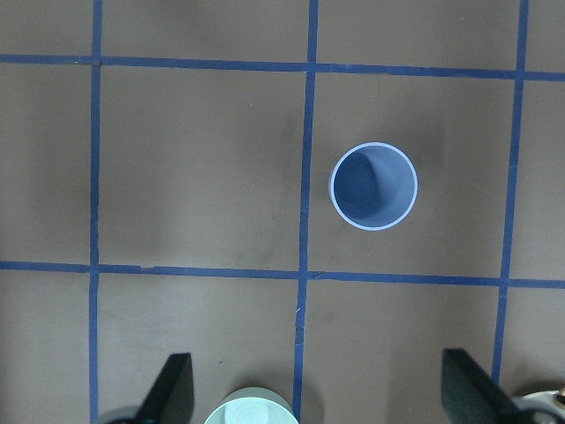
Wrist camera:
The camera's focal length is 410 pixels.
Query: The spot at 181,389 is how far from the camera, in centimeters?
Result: In camera coordinates, the spot at 181,389 has a depth of 12.9cm.
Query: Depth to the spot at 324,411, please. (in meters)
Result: From the viewpoint of this photo, the spot at 324,411 is 0.494m away.
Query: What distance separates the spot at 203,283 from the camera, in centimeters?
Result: The spot at 203,283 is at a depth of 48.1cm.
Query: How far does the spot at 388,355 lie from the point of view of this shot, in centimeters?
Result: From the lens, the spot at 388,355 is about 48.8cm away.
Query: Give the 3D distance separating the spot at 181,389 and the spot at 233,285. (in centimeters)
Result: The actual distance between the spot at 181,389 and the spot at 233,285 is close to 35.5cm.
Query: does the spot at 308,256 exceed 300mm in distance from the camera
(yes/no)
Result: Yes.
